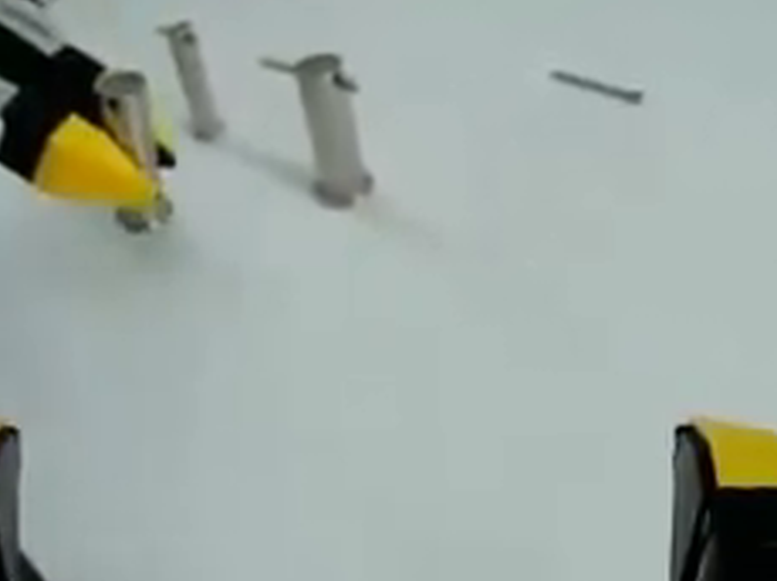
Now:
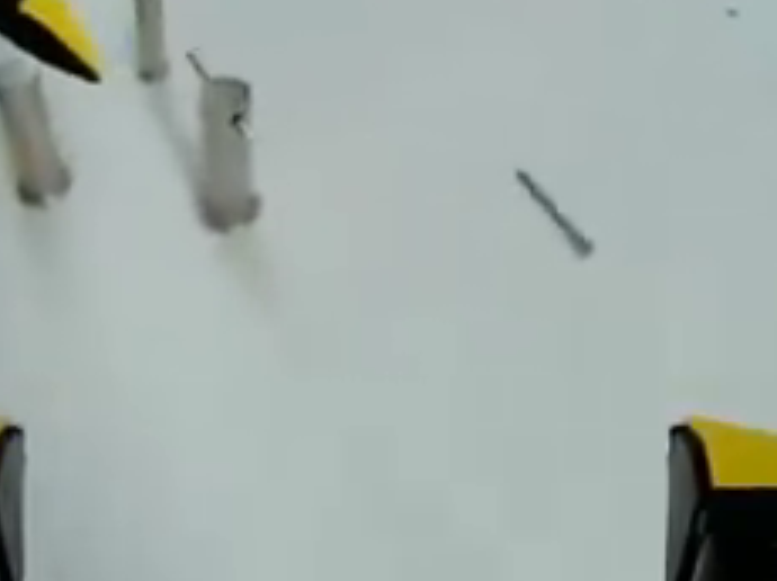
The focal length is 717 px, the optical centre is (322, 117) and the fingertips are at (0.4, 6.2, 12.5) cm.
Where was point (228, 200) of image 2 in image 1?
[343, 180]
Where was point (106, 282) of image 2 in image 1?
[269, 277]
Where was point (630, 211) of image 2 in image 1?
[655, 63]
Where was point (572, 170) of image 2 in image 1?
[592, 54]
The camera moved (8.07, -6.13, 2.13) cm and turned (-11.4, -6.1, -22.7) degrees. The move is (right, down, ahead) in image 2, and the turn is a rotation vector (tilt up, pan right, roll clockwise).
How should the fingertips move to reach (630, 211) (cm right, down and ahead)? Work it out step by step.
In image 1: (655, 63)
Lens distortion: significant, but it mostly cancels in the depth
With the camera's turn undone = (655, 63) rotated by (11.4, 6.1, 22.7) degrees = (782, 73)
Parallax in x = 782 - 630 = 152 px
Pixels from centre = 782 - 322 = 460 px
Depth = (focal length * move right - pixels from centre * move ahead) / parallax = (717 * 8.07 - 460 * 2.13) / 152 = (5786.19 - 979.8) / 152 = 4806.39 / 152 = 31.6 cm
Right of the camera ~ 14.6 cm
Down from the camera ~ 4.4 cm
From the fingertips = (right, down, depth) - fingertips = (14.6, 4.4, 31.6) - (0.4, 6.2, 12.5) = (14.2, -1.8, 19.1) cm
Between the fingers? no
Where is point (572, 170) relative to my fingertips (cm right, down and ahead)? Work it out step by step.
In image 1: (592, 54)
Lens distortion: small
With the camera's turn undone = (592, 54) rotated by (11.4, 6.1, 22.7) degrees = (722, 38)
Parallax in x = 722 - 572 = 150 px
Pixels from centre = 722 - 322 = 400 px
Depth = (focal length * move right - pixels from centre * move ahead) / parallax = (717 * 8.07 - 400 * 2.13) / 150 = (5786.19 - 852) / 150 = 4934.19 / 150 = 32.9 cm
Right of the camera ~ 12.0 cm
Down from the camera ~ 2.6 cm
From the fingertips = (right, down, depth) - fingertips = (12.0, 2.6, 32.9) - (0.4, 6.2, 12.5) = (11.6, -3.6, 20.4) cm
Between the fingers? no
